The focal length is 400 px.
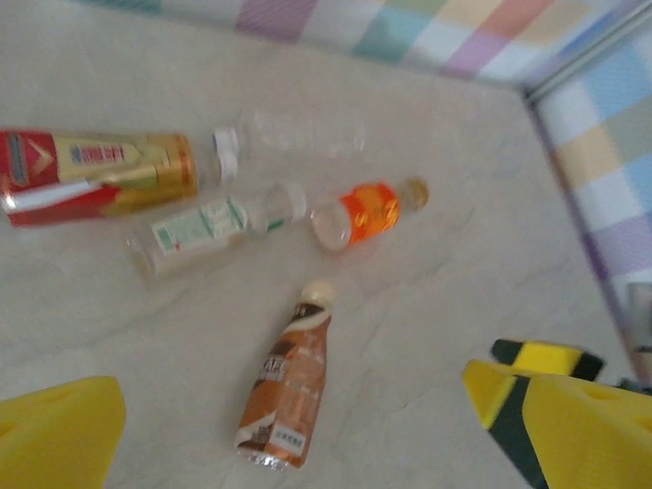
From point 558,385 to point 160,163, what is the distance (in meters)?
0.312

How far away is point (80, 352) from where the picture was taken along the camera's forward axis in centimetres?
30.7

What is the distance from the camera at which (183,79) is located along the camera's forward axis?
43.2 centimetres

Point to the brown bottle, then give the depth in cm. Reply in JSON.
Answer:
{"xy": [289, 382], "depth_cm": 31.7}

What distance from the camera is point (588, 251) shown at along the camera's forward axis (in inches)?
28.92

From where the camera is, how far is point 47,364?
295 mm

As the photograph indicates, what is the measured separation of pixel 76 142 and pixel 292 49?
326mm

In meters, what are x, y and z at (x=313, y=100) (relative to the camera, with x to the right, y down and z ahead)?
(-0.009, -0.185, 0.508)

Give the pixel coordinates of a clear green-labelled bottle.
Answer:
(203, 232)

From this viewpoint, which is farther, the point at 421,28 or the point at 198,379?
the point at 421,28

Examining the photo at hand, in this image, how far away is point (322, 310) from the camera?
14.70 inches

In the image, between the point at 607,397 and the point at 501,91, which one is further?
the point at 501,91

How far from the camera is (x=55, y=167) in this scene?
28.2 cm

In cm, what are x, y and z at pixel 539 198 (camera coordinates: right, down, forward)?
(36.8, -8.0, 66.6)

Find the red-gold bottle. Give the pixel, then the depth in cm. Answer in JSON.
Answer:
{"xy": [98, 176], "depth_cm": 29.5}

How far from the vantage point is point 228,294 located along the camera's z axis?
375 mm

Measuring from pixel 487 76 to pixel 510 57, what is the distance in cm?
4.8

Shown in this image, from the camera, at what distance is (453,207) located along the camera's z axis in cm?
56.0

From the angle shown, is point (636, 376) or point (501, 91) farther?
point (501, 91)

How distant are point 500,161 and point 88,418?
0.687 meters
